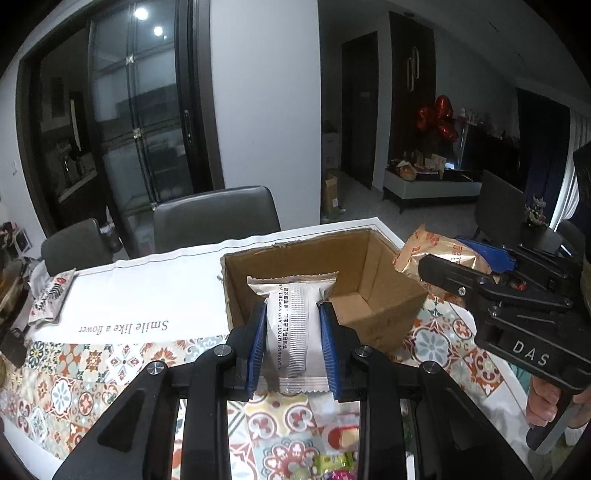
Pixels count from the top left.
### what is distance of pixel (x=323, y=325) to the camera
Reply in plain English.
The picture puts pixel (x=323, y=325) at a depth of 0.104 m.

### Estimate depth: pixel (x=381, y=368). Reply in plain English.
Judging by eye, pixel (x=381, y=368) is 0.067 m from the camera.

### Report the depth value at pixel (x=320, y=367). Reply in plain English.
The camera is separated from pixel (x=320, y=367) by 0.104 m.

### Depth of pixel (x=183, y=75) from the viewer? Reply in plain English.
Measured from the camera, pixel (x=183, y=75) is 0.868 m away.

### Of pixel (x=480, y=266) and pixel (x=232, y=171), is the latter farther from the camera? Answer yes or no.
yes

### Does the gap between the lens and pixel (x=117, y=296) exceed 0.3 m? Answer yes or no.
yes

